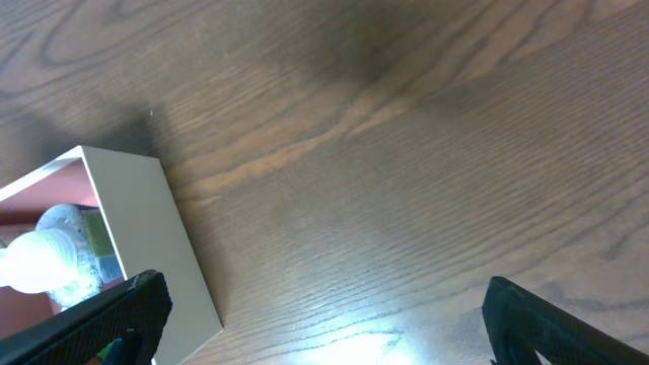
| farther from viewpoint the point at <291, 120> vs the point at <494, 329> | point at <291, 120> |
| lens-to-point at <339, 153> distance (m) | 0.308 |
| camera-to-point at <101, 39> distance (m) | 0.373 |
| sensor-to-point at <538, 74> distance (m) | 0.277 |
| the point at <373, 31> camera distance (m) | 0.309 |
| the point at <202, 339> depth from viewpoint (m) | 0.288 |
